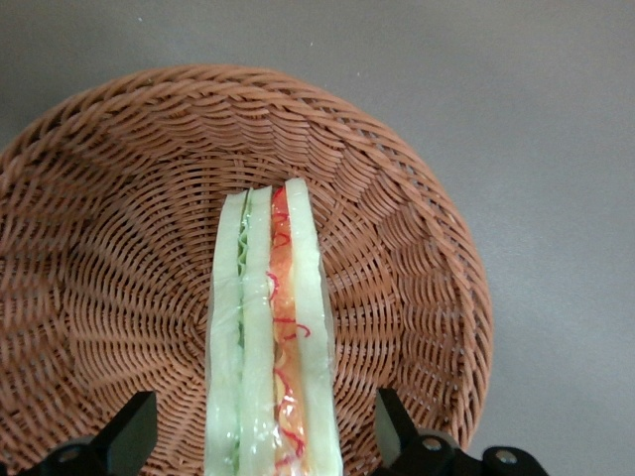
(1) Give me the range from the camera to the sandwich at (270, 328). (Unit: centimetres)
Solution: 16.1 cm
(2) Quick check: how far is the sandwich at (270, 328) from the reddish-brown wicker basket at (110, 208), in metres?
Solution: 0.141 m
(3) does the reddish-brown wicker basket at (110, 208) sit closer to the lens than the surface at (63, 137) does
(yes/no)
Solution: no
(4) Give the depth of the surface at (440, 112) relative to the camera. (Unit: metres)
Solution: 0.237 m
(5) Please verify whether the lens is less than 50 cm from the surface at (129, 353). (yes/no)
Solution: yes
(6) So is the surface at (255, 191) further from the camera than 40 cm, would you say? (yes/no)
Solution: no
